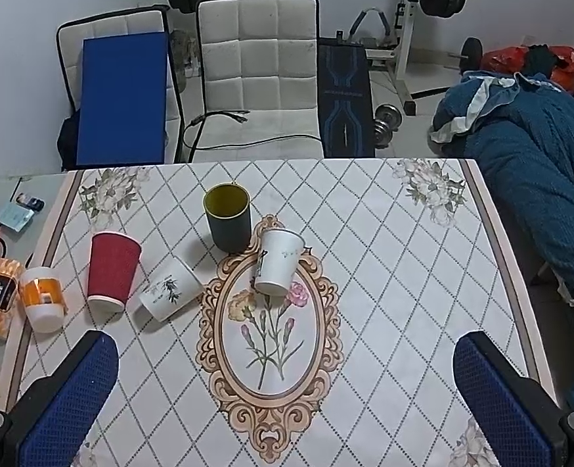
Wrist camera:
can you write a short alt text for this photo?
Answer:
several paper cups sit on a table with a diamond-and-flower patterned cover, with chairs and gym gear behind it.
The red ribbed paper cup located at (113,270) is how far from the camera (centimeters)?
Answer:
62.1 cm
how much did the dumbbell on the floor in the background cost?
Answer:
i can't tell what it cost from a photo.
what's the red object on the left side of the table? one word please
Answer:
cup
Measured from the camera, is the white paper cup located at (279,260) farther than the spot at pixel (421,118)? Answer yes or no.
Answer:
No
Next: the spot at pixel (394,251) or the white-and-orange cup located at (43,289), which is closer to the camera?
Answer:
The white-and-orange cup located at (43,289)
